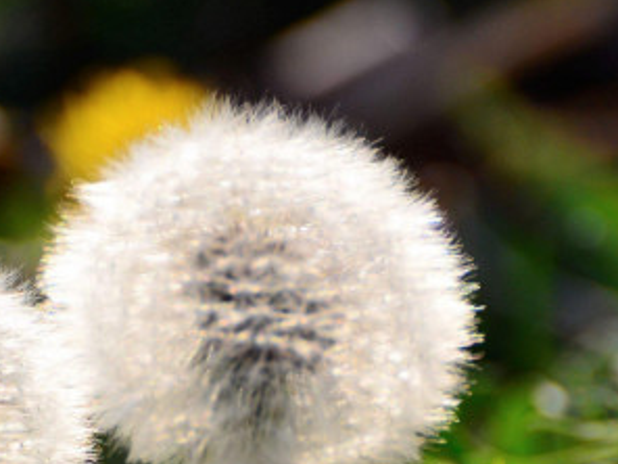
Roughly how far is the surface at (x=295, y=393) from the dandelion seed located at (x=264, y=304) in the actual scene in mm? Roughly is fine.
around 9 mm
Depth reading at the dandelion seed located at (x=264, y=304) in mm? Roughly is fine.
around 166 mm
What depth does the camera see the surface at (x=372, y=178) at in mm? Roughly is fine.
around 180 mm
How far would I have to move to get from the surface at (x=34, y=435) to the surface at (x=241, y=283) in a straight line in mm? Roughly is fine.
around 27 mm
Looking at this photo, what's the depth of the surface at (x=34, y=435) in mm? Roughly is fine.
around 177 mm
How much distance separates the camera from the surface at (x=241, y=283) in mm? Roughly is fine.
around 167 mm
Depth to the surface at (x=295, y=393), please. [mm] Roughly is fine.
around 165 mm
